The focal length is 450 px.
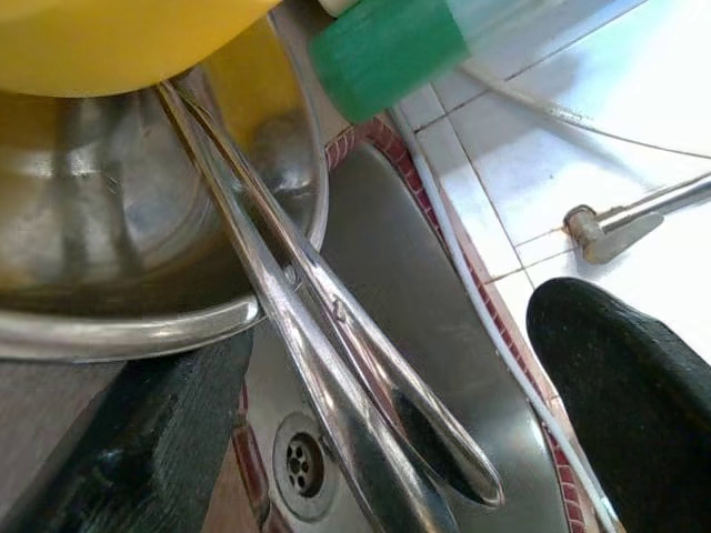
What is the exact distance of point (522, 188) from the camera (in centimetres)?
44.9

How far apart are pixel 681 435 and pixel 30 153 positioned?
0.129 metres

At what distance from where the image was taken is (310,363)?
0.249ft

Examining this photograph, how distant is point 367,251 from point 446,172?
0.405 feet

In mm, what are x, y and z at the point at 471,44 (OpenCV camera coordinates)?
(63, -124, 245)

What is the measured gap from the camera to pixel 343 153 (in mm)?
279

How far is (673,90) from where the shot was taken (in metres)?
0.387

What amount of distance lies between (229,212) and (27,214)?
4.0cm

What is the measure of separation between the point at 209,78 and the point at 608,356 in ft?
0.368

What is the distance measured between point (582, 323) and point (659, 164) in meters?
0.423

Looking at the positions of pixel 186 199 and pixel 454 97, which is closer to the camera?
pixel 186 199

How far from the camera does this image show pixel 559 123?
414 mm

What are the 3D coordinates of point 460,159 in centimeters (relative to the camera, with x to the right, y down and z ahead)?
(10.3, -10.9, 44.6)

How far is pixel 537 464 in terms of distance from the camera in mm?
454

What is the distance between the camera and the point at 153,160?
0.340ft

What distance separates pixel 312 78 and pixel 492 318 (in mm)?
281

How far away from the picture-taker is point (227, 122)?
11.7 centimetres

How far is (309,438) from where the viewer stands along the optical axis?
384 mm

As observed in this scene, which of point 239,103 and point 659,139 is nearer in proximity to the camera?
point 239,103

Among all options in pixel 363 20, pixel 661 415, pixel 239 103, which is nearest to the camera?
pixel 661 415

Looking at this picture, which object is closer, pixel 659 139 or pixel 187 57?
pixel 187 57

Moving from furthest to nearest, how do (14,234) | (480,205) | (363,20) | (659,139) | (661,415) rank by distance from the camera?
1. (480,205)
2. (659,139)
3. (363,20)
4. (14,234)
5. (661,415)

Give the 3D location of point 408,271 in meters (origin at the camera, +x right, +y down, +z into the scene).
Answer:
(0.047, 0.004, 0.417)
